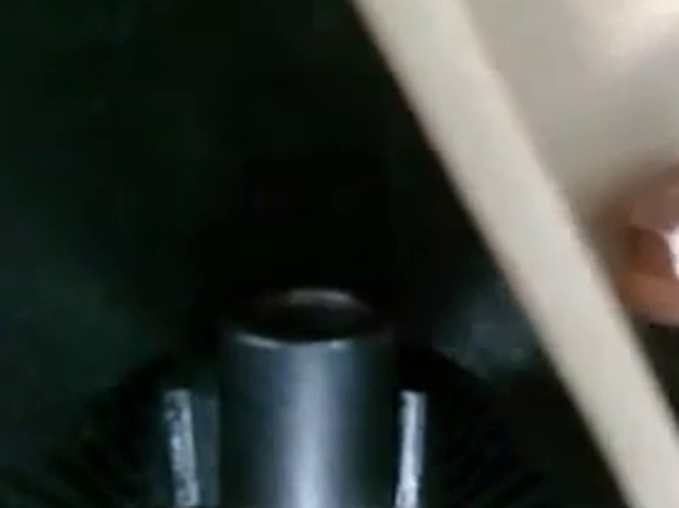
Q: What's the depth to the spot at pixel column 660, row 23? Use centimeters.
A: 12.6
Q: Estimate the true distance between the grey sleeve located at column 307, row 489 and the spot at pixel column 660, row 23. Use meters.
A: 0.066
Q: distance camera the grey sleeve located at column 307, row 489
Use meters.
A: 0.116
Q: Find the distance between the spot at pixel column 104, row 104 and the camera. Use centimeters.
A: 13.2
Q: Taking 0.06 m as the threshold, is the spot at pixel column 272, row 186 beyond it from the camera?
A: yes
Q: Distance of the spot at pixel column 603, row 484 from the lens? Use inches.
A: 5.9
